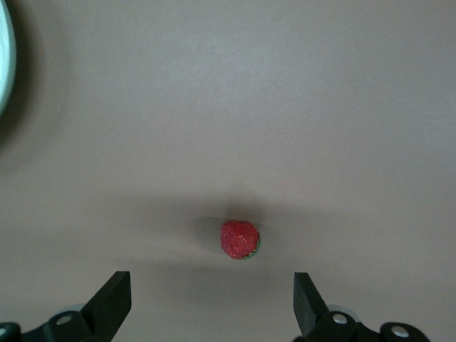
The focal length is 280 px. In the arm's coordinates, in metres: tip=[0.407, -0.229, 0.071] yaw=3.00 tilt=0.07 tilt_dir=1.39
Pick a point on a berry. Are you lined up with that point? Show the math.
Berry: at (239, 239)
Where the gripper would land: (217, 237)
Gap right in the image ≈ 0.018 m
Gap up in the image ≈ 0.005 m
Image right, in the arm's axes = (cos(yaw), sin(yaw)) = (cos(3.00), sin(3.00)) = (-0.990, 0.141)
Image up, in the arm's axes = (-sin(yaw), cos(yaw)) = (-0.141, -0.990)
Move = gap right × image right + gap up × image up = 0.018 × (-0.990, 0.141) + 0.005 × (-0.141, -0.990) = (-0.019, -0.002) m
Target = tip + move = (0.407, -0.229) + (-0.019, -0.002) = (0.388, -0.231) m
Length of the move = √((-0.019)² + (-0.002)²) = 0.019 m
Lined up (within 0.02 m)? 0.019 < 0.02, so yes
